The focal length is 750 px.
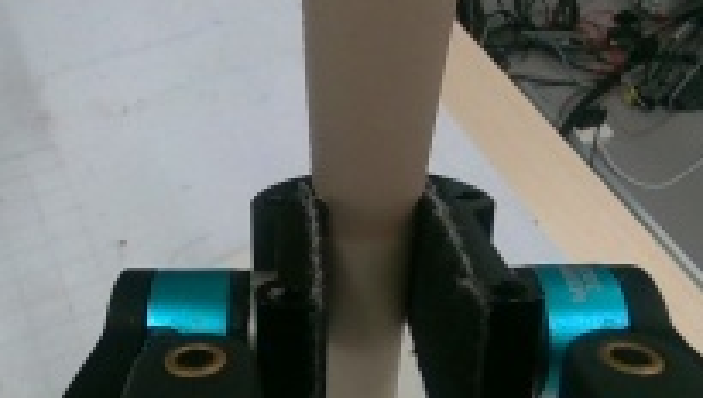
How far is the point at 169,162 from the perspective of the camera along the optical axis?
1.622 feet

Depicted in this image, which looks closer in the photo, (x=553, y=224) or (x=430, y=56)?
(x=430, y=56)

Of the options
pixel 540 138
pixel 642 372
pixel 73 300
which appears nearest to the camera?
pixel 642 372

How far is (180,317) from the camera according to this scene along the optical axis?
0.269ft

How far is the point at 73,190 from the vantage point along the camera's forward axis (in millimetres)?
474

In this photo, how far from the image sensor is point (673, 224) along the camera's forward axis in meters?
1.388

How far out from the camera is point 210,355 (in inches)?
2.75

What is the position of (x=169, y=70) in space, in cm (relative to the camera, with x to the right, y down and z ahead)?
(-13.7, -9.6, 55.1)

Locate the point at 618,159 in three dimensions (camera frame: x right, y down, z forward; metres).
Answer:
(0.507, -0.075, 1.475)

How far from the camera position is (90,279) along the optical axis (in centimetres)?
43.4

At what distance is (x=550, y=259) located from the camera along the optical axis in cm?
47.2

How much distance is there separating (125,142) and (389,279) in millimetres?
435

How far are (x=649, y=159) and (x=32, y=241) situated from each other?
1289 millimetres

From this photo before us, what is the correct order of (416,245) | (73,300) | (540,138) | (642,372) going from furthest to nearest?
(540,138), (73,300), (416,245), (642,372)

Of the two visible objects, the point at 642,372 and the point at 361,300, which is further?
the point at 361,300

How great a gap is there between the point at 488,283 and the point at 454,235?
11 mm

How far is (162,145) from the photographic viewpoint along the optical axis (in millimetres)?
504

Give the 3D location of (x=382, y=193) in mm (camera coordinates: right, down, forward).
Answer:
(4, -1, 92)

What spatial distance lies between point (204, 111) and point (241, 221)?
103mm

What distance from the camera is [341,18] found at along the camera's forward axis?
0.079 metres

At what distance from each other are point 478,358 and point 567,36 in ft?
5.531
